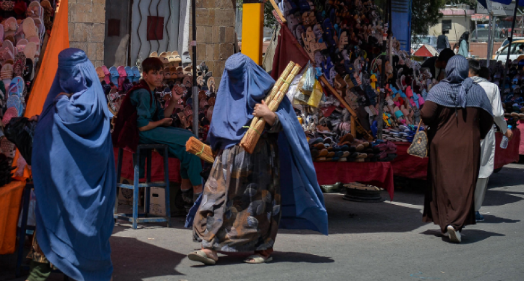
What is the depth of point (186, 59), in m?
12.09
